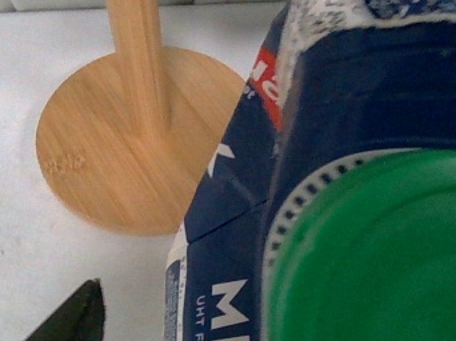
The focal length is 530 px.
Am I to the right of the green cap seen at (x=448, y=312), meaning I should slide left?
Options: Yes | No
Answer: No
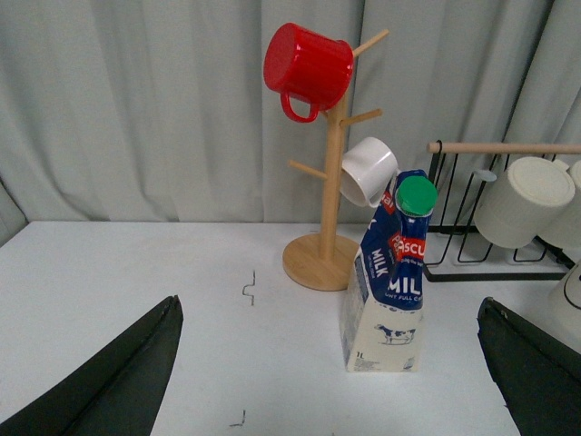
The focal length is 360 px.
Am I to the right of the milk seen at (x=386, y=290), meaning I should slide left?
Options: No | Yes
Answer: No
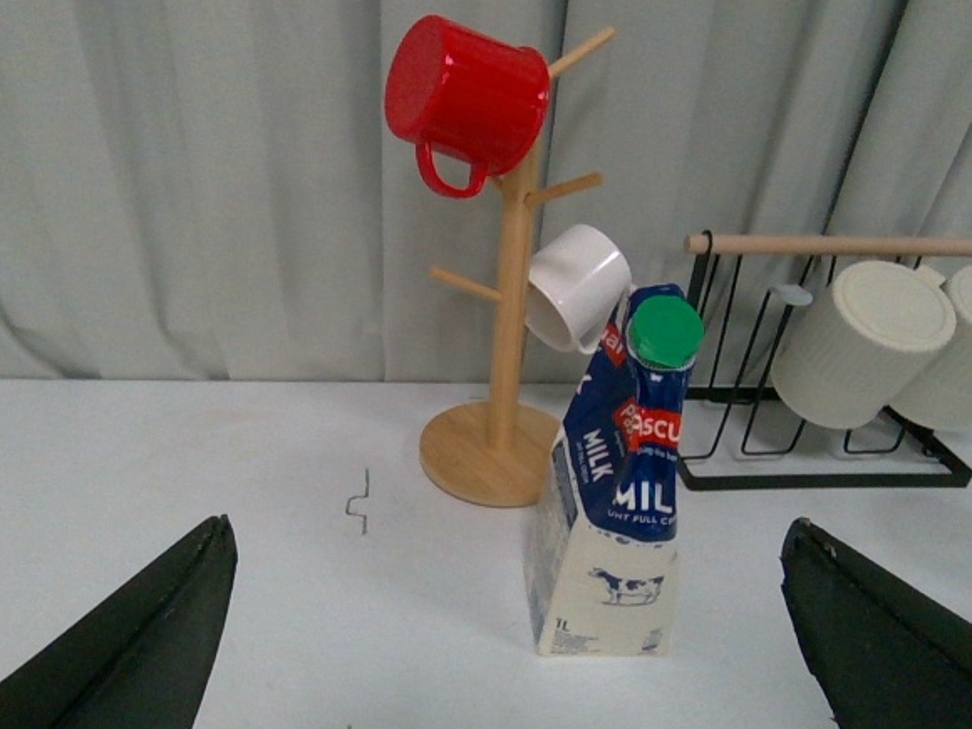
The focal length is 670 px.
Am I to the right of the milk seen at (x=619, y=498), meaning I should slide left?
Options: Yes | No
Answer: No
